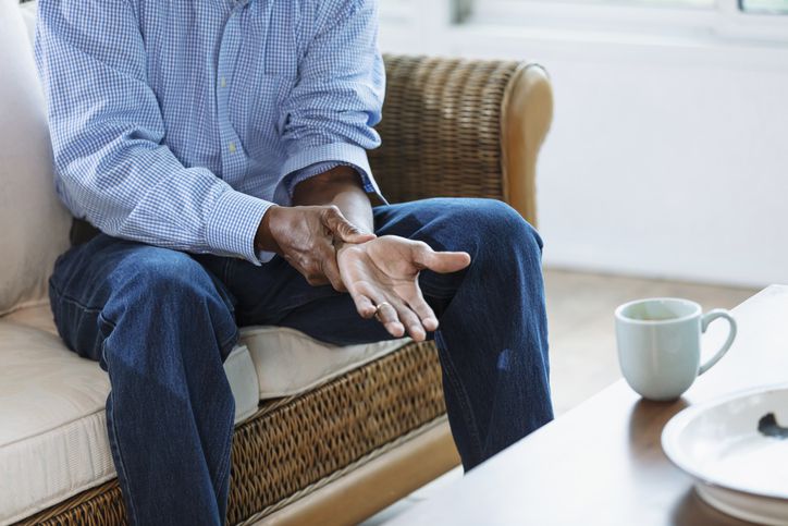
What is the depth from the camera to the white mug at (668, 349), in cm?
259.2
